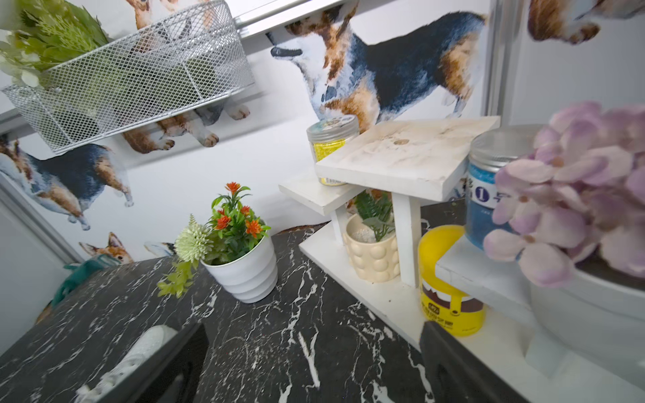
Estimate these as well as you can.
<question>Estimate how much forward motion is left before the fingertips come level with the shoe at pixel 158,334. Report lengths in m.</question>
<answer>0.182 metres.</answer>
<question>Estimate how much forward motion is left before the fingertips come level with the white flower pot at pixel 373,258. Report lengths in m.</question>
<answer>0.217 metres.</answer>
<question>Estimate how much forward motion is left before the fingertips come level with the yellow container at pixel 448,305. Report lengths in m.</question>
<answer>0.119 metres.</answer>
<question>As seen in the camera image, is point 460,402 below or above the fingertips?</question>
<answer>Below.</answer>
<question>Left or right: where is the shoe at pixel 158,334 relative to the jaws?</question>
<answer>Left.</answer>
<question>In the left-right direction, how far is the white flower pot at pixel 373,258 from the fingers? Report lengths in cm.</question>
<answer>9.1 centimetres right.</answer>
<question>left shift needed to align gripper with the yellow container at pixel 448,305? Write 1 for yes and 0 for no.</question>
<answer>0</answer>
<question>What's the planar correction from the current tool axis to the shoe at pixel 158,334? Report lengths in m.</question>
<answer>0.261 metres left / 0.263 metres down.</answer>
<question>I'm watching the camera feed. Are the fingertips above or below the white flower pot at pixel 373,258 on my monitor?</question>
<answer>Below.</answer>
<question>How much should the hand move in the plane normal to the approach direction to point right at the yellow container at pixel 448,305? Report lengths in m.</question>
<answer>0.152 metres right / 0.122 metres down.</answer>
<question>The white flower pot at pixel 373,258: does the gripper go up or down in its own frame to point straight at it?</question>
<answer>Down.</answer>
